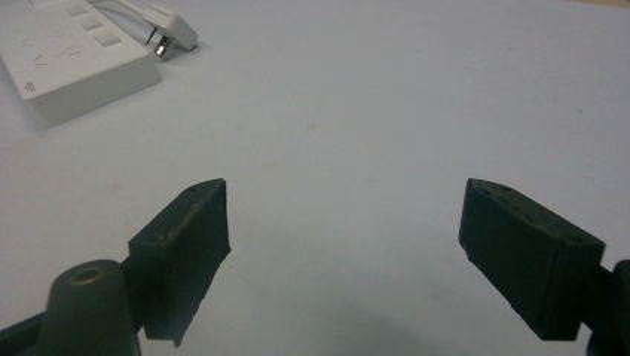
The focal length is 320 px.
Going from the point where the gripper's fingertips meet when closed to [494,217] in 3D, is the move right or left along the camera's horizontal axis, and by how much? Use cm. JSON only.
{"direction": "right", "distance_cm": 3.6}

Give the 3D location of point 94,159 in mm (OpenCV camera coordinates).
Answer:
(-139, -12, 203)

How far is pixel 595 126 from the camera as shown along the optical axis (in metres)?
0.197

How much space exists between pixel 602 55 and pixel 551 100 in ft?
0.281

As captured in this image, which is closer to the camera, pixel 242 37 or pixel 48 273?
pixel 48 273

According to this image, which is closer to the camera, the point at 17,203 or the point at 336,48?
the point at 17,203

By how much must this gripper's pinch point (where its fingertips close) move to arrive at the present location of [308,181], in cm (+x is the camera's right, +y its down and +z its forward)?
(-1.2, -0.4, 6.7)

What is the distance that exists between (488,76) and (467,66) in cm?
2.0

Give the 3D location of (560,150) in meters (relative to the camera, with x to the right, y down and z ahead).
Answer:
(0.143, -0.016, 0.185)

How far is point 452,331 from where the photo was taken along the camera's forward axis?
123 mm

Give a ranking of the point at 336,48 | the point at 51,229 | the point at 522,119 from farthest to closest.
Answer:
1. the point at 336,48
2. the point at 522,119
3. the point at 51,229

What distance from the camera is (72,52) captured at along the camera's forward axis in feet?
0.831

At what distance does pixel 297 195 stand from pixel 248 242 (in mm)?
36

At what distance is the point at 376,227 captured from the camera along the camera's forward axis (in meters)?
0.157

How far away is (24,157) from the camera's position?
0.207 m

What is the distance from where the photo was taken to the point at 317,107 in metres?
0.228

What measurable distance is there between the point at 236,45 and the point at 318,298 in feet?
0.844

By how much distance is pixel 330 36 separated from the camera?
30.7 centimetres

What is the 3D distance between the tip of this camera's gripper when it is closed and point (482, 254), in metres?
0.047

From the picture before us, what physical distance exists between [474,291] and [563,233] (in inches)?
3.10

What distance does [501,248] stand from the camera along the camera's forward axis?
0.258 feet

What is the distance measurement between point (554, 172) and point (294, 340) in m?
0.161

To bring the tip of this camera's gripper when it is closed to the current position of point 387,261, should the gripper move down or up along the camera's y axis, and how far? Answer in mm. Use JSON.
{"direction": "down", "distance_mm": 31}

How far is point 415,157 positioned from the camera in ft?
0.616

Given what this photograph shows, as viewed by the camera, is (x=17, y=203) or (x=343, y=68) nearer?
(x=17, y=203)

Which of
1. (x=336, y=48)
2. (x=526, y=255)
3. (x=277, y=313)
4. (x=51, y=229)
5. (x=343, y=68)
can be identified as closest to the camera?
(x=526, y=255)

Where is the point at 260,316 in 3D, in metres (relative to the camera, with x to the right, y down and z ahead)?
(-0.022, 0.057, 0.131)
